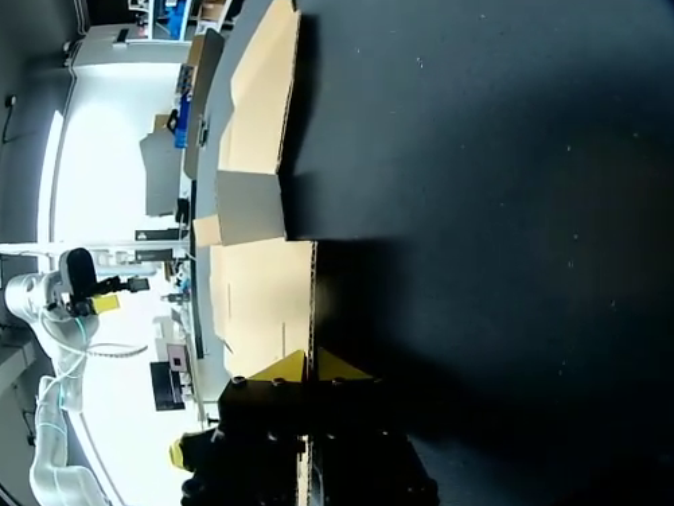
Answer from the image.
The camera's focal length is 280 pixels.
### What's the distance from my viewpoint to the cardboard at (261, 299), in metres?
0.197 m

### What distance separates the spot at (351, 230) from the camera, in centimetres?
11.2 cm

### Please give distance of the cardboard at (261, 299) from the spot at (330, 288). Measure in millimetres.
89 mm

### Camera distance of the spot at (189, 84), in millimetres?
2564 mm

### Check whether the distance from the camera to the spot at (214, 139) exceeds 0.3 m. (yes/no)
Yes

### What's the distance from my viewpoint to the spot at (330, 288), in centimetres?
12.6 cm

